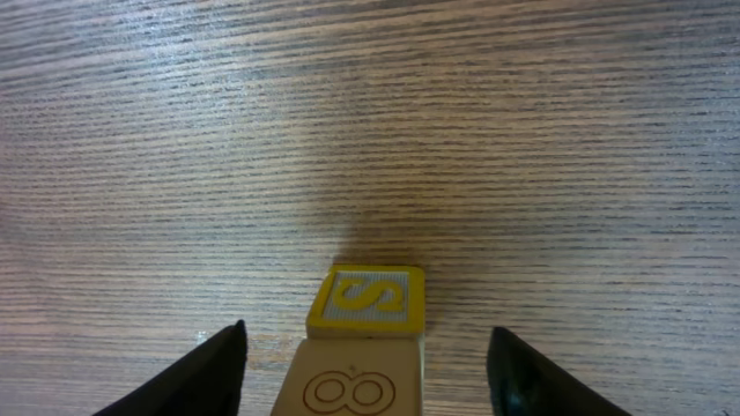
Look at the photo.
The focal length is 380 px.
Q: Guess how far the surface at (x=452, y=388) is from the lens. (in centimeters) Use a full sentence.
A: Relative to the camera, the surface at (x=452, y=388) sits at a depth of 13.5 cm.
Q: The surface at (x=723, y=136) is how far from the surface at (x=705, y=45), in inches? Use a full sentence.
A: From the surface at (x=705, y=45) to the surface at (x=723, y=136) it is 0.9 in.
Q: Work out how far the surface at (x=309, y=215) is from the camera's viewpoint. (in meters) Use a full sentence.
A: In this image, the depth of the surface at (x=309, y=215) is roughly 0.116 m.
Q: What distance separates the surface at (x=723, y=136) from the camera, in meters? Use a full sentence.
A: Looking through the camera, the surface at (x=723, y=136) is about 0.093 m away.
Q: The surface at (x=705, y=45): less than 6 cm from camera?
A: no
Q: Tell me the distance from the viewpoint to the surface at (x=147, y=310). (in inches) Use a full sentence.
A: The surface at (x=147, y=310) has a depth from the camera of 5.5 in.
